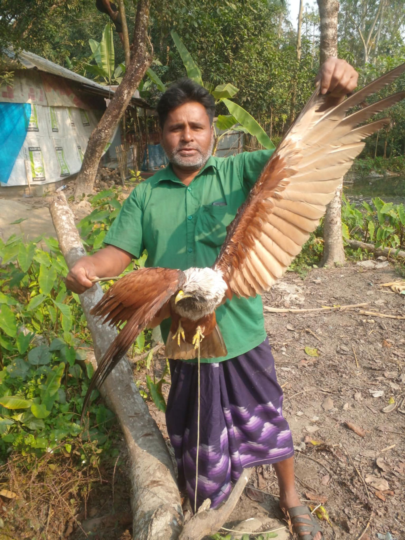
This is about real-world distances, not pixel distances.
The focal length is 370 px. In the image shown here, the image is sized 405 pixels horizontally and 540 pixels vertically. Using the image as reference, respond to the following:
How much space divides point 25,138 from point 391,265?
383 inches

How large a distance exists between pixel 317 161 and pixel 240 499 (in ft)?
6.94

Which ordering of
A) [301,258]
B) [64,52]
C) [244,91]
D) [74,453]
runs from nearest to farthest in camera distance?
1. [74,453]
2. [301,258]
3. [244,91]
4. [64,52]

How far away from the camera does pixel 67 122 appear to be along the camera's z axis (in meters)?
12.3

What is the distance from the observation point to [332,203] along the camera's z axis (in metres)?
5.39

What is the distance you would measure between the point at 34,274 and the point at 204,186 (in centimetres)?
222

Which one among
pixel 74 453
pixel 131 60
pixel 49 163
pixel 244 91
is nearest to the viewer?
pixel 74 453

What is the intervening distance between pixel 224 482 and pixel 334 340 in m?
2.30

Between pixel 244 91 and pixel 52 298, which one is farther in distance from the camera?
pixel 244 91

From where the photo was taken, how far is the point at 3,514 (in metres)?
2.19

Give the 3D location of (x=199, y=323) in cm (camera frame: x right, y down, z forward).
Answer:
(-1, 26, 181)

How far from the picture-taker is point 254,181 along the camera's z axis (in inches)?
81.1

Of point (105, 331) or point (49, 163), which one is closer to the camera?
point (105, 331)

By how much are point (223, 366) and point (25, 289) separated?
7.93ft

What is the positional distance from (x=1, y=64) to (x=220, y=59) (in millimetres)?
7380

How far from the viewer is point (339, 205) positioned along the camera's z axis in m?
5.45

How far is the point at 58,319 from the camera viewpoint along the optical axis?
3.24 m

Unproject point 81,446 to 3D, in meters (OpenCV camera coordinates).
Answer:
(-0.79, 1.15, 2.42)

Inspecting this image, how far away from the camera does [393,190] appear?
1364cm

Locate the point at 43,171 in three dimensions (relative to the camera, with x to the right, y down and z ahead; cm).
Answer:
(-468, -290, 1084)

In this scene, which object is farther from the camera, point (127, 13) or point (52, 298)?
point (127, 13)

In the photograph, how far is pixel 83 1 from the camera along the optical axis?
9188 mm

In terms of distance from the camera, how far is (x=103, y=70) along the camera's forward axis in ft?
40.6
